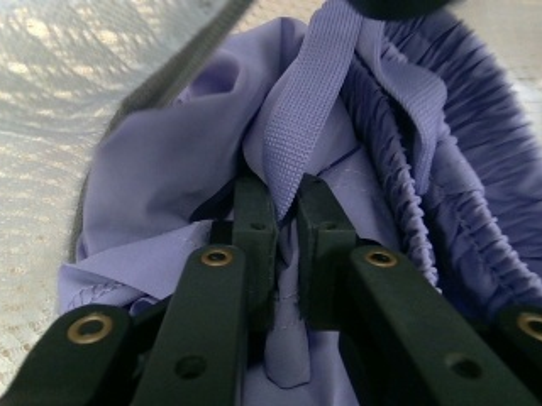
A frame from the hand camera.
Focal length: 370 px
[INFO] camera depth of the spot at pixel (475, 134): 0.122 m
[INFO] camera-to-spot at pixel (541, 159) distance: 0.115 m
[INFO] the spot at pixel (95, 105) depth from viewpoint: 0.152 m
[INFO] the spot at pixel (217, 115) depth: 0.104 m
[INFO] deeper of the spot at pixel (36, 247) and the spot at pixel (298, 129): the spot at pixel (36, 247)
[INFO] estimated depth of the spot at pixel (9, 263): 0.126 m
